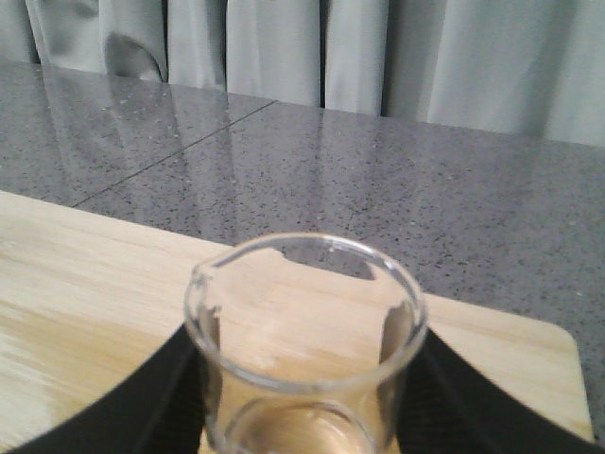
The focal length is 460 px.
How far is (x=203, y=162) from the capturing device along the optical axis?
35.7 cm

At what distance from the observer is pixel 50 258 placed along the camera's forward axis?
20.4cm

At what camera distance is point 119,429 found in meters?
0.067

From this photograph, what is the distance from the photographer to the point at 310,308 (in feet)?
0.368

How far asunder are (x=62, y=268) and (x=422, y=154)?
285 millimetres

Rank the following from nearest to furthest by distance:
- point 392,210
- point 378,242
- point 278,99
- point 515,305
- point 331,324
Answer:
point 331,324
point 515,305
point 378,242
point 392,210
point 278,99

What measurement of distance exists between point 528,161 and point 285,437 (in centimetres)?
36.1

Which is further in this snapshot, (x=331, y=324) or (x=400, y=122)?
(x=400, y=122)

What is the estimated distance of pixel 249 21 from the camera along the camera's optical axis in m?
0.492

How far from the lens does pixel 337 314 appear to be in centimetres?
11.1

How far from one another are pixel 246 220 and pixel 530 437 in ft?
0.741

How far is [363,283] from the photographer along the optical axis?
0.108m

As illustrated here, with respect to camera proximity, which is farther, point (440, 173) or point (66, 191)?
point (440, 173)

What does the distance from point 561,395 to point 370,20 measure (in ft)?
1.261

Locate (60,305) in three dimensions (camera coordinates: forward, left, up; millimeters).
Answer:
(178, 93, -34)

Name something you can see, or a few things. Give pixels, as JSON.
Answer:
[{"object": "small clear glass beaker", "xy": [302, 326]}]

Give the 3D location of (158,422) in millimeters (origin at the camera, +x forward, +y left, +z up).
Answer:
(70, 22, -31)

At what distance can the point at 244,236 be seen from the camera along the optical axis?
0.261 metres
